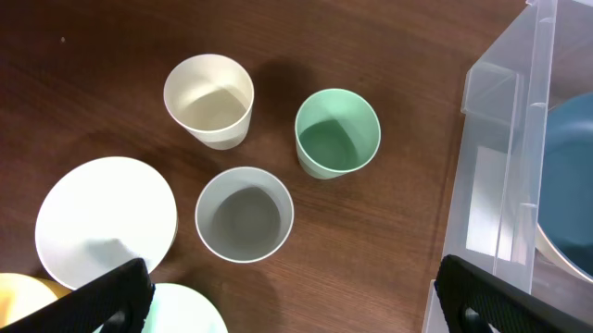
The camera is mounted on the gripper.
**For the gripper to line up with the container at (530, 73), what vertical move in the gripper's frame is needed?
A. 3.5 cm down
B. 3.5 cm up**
B

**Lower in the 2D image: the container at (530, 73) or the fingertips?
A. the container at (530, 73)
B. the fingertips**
B

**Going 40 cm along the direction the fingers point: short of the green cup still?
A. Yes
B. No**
B

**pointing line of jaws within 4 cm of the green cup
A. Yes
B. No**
B

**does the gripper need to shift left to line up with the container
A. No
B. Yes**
A

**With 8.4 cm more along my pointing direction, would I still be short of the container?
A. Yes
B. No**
A

